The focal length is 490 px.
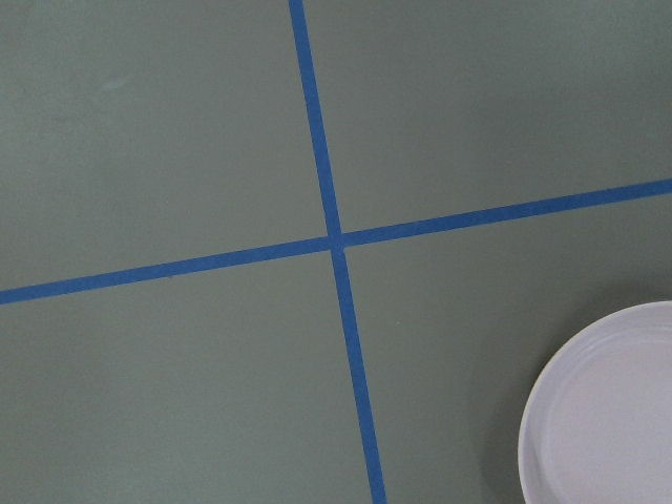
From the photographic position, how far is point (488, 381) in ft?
1.124

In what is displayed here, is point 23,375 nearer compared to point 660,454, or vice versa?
point 660,454

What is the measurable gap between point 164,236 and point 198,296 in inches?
2.00

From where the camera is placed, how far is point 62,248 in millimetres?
361

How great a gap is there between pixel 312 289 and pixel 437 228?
99 mm

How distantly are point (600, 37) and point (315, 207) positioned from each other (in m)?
0.234

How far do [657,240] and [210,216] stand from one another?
316 mm

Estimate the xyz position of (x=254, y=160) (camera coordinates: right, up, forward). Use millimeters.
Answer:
(-59, 68, 354)

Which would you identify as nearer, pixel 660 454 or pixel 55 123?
pixel 660 454

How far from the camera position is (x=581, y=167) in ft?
1.121

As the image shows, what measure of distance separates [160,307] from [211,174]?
4.09 inches

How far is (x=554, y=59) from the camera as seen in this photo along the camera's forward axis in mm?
344

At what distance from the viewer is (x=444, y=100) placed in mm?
348

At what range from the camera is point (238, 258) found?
354 millimetres

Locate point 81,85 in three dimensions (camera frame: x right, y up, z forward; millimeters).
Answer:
(-190, 126, 362)

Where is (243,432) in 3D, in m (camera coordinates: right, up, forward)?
(-0.067, -0.129, 0.352)

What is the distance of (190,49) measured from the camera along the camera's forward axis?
0.358 m

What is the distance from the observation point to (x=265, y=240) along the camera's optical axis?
1.158 ft

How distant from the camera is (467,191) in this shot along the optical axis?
346 mm

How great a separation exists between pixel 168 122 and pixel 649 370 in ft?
1.249
